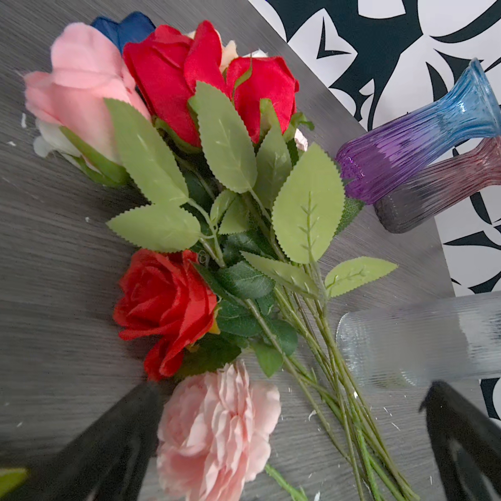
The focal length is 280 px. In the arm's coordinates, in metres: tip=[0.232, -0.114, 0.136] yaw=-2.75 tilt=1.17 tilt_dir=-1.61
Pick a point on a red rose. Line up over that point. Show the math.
Red rose: pixel (166, 305)
Spot straight below the gripper: (141, 408)
Gap right in the image ~ -0.017 m, after correcting for the viewing angle (in raw pixels, the point is right of the landing spot)
Gap up in the image ~ 0.046 m
Image right, in the arm's axes = (cos(yaw), sin(yaw)) = (cos(-2.75), sin(-2.75)) = (-0.924, -0.382)
Image up, in the arm's axes = (-sin(yaw), cos(yaw)) = (0.382, -0.924)
Move = gap right * image right + gap up * image up = -0.017 * (-0.924, -0.382) + 0.046 * (0.382, -0.924) = (0.033, -0.036) m
Goal = tip + move = (0.232, -0.114) + (0.033, -0.036) = (0.265, -0.150) m
Distance to move = sqrt(0.033**2 + (-0.036)**2) = 0.049 m
Lined up to begin with (within 0.02 m)? 0.049 >= 0.02, so no
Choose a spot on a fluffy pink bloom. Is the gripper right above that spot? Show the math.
Fluffy pink bloom: pixel (66, 94)
Spot straight below the gripper: (141, 408)
Gap right in the image ~ -0.089 m
Gap up in the image ~ 0.105 m
Image right, in the arm's axes = (cos(yaw), sin(yaw)) = (cos(-2.75), sin(-2.75)) = (-0.924, -0.382)
Image up, in the arm's axes = (-sin(yaw), cos(yaw)) = (0.382, -0.924)
Move = gap right * image right + gap up * image up = -0.089 * (-0.924, -0.382) + 0.105 * (0.382, -0.924) = (0.122, -0.063) m
Goal = tip + move = (0.232, -0.114) + (0.122, -0.063) = (0.354, -0.177) m
Distance to move = sqrt(0.122**2 + (-0.063)**2) = 0.137 m
Lined up (within 0.02 m)? 0.137 >= 0.02, so no
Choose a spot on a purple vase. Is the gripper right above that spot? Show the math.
Purple vase: pixel (388, 153)
Spot straight below the gripper: (141, 408)
Gap right in the image ~ 0.243 m
Gap up in the image ~ 0.304 m
Image right, in the arm's axes = (cos(yaw), sin(yaw)) = (cos(-2.75), sin(-2.75)) = (-0.924, -0.382)
Image up, in the arm's axes = (-sin(yaw), cos(yaw)) = (0.382, -0.924)
Move = gap right * image right + gap up * image up = 0.243 * (-0.924, -0.382) + 0.304 * (0.382, -0.924) = (-0.108, -0.374) m
Goal = tip + move = (0.232, -0.114) + (-0.108, -0.374) = (0.124, -0.488) m
Distance to move = sqrt((-0.108)**2 + (-0.374)**2) = 0.389 m
Lined up (within 0.02 m)? 0.389 >= 0.02, so no
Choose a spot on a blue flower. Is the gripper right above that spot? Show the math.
Blue flower: pixel (127, 32)
Spot straight below the gripper: (141, 408)
Gap right in the image ~ -0.080 m
Gap up in the image ~ 0.170 m
Image right, in the arm's axes = (cos(yaw), sin(yaw)) = (cos(-2.75), sin(-2.75)) = (-0.924, -0.382)
Image up, in the arm's axes = (-sin(yaw), cos(yaw)) = (0.382, -0.924)
Move = gap right * image right + gap up * image up = -0.080 * (-0.924, -0.382) + 0.170 * (0.382, -0.924) = (0.139, -0.127) m
Goal = tip + move = (0.232, -0.114) + (0.139, -0.127) = (0.371, -0.241) m
Distance to move = sqrt(0.139**2 + (-0.127)**2) = 0.188 m
Lined up (within 0.02 m)? 0.188 >= 0.02, so no
